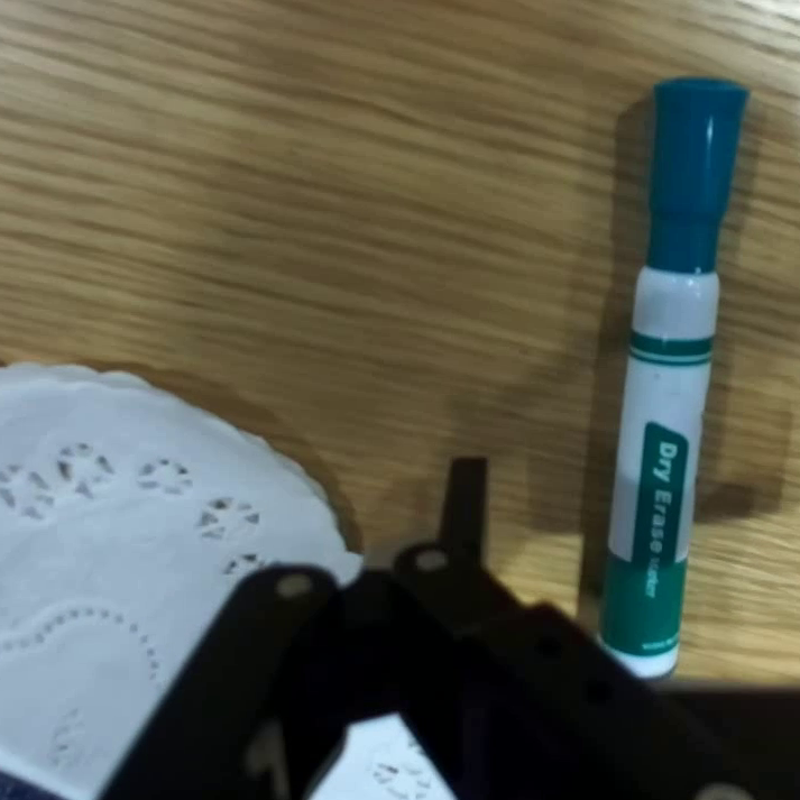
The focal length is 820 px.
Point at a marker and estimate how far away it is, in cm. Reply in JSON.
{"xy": [699, 102], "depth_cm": 14.6}
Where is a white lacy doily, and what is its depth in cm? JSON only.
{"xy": [36, 508], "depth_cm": 18.4}
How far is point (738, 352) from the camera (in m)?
0.181
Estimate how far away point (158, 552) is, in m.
0.190
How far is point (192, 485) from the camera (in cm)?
18.2
